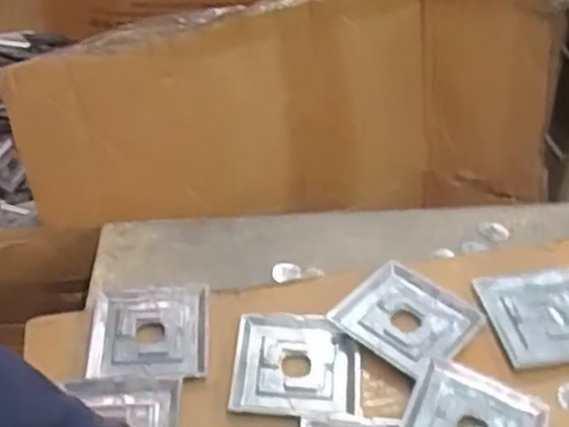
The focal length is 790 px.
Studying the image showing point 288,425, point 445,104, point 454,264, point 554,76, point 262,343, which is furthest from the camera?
point 445,104

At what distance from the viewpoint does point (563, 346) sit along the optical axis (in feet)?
1.93

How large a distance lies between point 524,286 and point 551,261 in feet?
0.13

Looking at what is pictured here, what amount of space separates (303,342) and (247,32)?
316 mm

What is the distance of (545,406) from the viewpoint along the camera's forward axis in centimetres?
55.4

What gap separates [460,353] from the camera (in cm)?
57.7

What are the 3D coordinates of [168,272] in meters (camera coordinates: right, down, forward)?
(-0.099, 0.051, 0.678)

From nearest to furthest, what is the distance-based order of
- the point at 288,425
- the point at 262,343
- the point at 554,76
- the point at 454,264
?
1. the point at 288,425
2. the point at 262,343
3. the point at 454,264
4. the point at 554,76

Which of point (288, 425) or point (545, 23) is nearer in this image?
point (288, 425)

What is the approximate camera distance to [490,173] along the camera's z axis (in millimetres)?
860

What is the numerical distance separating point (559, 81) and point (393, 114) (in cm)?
15.8

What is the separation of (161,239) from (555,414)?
347 millimetres

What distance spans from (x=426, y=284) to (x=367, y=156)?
224 mm

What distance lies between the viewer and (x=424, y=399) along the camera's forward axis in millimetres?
549

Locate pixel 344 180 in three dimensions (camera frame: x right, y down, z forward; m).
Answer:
(0.064, -0.035, 0.842)

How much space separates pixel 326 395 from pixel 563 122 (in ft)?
1.29

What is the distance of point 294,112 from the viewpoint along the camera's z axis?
79.8 cm

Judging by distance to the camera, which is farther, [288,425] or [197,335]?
[197,335]

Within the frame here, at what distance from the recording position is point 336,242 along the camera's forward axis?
0.69m

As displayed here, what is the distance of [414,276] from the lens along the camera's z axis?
0.64 m

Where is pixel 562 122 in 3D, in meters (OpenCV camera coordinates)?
(0.271, -0.088, 0.783)

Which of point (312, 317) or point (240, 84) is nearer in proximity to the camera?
point (312, 317)

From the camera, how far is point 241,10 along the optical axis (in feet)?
2.40
